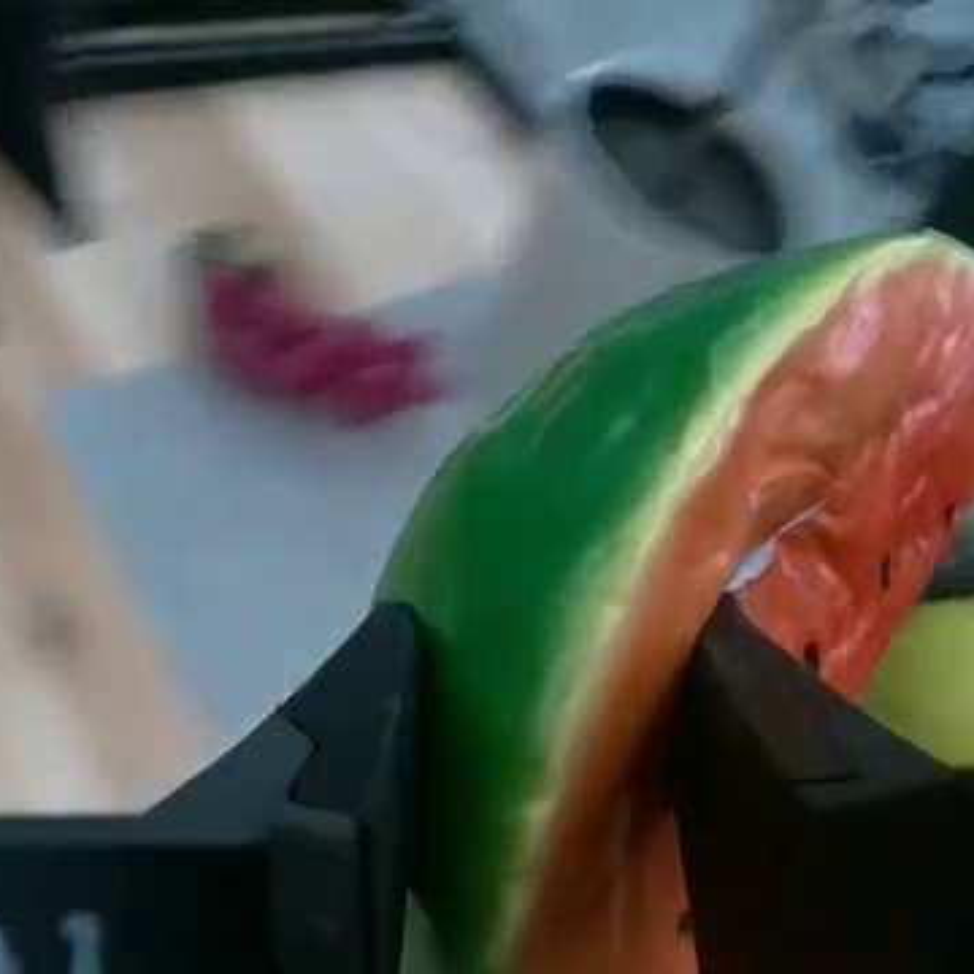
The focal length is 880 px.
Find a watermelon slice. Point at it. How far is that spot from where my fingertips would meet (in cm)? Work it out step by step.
Where the fingertips would meet: at (505, 640), depth ≈ 10.9 cm
Watermelon slice: at (772, 431), depth ≈ 9.3 cm
Forward = object depth - fingertip depth = 9.3 - 10.9 = -1.6 cm
Right of the fingertips ≈ 2.7 cm
Down from the fingertips ≈ -2.5 cm
Distance = √(forward² + right² + down²) = √((-1.6)² + 2.7² + (-2.5)²) = 4.0 cm
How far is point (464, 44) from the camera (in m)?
0.607
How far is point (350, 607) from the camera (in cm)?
37.0
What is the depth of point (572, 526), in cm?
8.3
